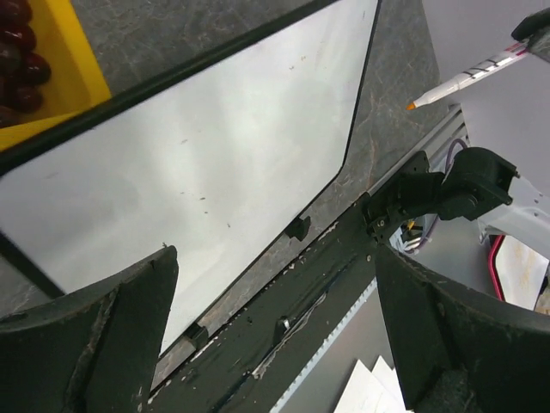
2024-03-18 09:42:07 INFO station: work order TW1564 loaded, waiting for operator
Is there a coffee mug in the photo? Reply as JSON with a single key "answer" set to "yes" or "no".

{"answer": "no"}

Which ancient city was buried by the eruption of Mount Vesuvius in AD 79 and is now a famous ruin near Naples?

The city was Pompeii.

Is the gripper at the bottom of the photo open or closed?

It is open.

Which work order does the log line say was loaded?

TW1564

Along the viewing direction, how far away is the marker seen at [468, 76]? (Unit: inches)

8.7

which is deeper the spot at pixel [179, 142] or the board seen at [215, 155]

board seen at [215, 155]

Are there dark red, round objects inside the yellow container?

Yes, there are dark red, round objects in it.

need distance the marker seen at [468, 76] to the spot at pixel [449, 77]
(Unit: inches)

20.8

